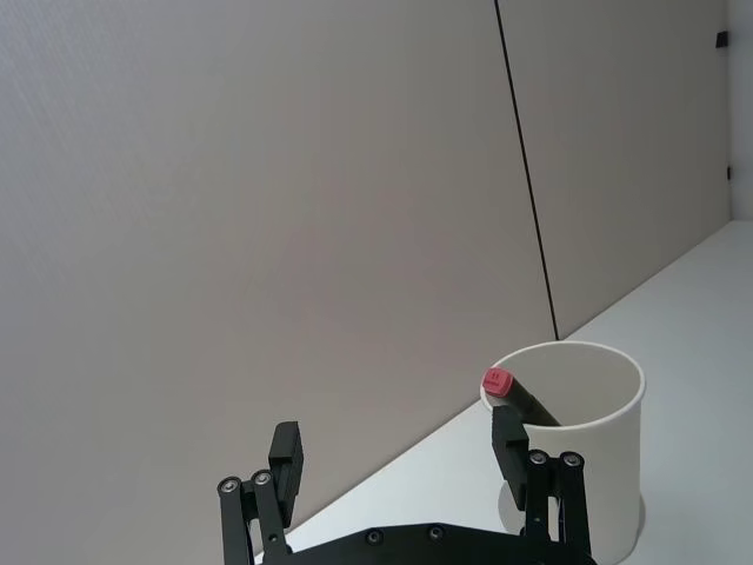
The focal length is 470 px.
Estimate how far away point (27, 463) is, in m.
0.272
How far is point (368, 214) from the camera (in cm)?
37.3
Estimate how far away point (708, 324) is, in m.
0.478
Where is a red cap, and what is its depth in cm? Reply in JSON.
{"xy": [498, 379], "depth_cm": 22.9}
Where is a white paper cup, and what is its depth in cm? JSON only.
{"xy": [590, 385], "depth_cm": 29.5}
